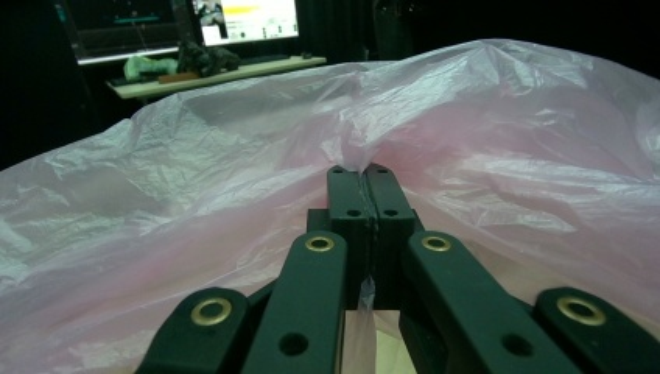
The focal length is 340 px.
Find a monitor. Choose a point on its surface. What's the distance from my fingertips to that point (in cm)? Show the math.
Where the fingertips would meet: pixel (360, 206), depth ≈ 11.2 cm
Monitor: pixel (229, 21), depth ≈ 184.3 cm
Ahead = object depth − fingertip depth = 184.3 − 11.2 = 173.1 cm
Right of the fingertips ≈ -55.4 cm
Down from the fingertips ≈ -91.5 cm
Straight-line distance = √(ahead² + right² + down²) = √(173.1² + (-55.4)² + (-91.5)²) = 203.5 cm
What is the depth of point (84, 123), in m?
1.37
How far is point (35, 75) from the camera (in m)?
1.23
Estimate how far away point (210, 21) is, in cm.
178.9
